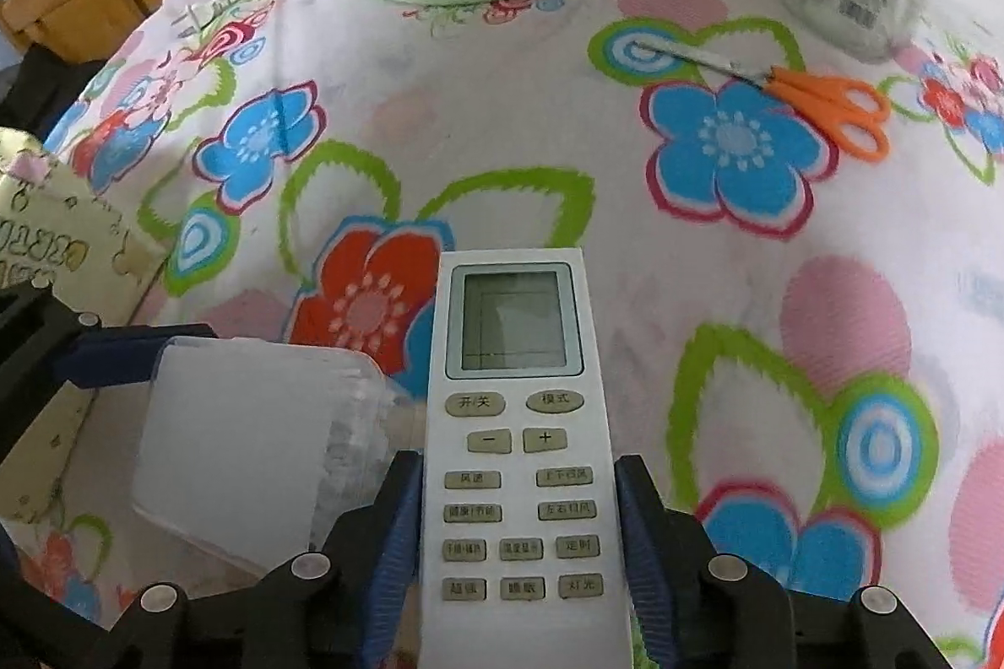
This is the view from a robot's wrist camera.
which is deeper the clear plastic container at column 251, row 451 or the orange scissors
the orange scissors
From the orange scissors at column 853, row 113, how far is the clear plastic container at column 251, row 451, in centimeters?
around 26.0 cm
